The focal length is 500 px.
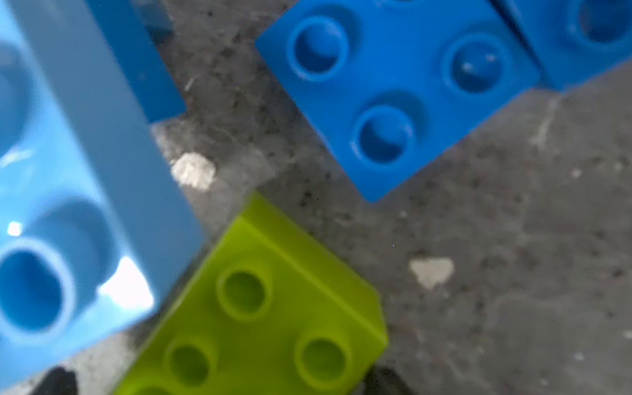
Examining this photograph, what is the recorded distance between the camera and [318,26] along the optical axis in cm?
7.6

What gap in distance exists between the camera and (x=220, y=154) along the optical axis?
10.2 cm

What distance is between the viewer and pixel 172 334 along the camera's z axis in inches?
3.44

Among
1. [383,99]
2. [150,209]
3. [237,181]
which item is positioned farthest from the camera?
[237,181]

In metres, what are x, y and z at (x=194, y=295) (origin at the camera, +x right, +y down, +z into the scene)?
(-0.021, 0.015, 0.086)

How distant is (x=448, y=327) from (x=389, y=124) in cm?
4.7

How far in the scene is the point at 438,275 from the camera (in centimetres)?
10.7

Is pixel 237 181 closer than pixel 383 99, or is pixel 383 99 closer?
pixel 383 99

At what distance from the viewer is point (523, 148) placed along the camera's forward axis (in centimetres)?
10.0

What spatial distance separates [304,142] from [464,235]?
0.114ft

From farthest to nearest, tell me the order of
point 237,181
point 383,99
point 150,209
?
1. point 237,181
2. point 383,99
3. point 150,209

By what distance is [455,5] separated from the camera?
0.08m

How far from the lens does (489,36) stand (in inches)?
2.85

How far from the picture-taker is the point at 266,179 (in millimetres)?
103

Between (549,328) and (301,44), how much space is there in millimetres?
71

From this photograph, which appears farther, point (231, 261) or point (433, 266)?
point (433, 266)

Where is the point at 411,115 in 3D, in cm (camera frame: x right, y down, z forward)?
(1.4, -1.2, 7.9)

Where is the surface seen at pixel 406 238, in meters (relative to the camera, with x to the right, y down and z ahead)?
(0.017, 0.007, 0.105)

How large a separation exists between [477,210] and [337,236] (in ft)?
0.09

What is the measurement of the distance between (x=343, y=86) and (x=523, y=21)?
0.090 ft

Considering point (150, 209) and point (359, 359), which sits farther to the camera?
point (359, 359)

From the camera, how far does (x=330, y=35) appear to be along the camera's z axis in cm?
7.7
